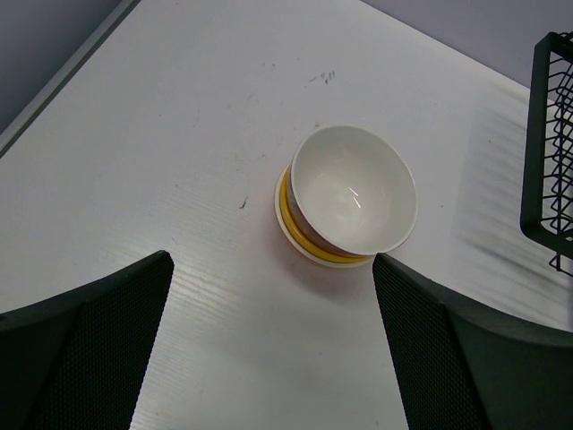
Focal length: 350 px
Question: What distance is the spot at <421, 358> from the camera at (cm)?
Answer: About 9.6 cm

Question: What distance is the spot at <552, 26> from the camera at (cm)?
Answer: About 47.3 cm

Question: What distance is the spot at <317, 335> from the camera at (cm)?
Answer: About 33.3 cm

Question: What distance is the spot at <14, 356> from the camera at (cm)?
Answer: About 6.4 cm

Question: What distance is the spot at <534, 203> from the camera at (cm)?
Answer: About 28.9 cm

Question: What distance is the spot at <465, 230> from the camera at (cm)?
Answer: About 41.8 cm

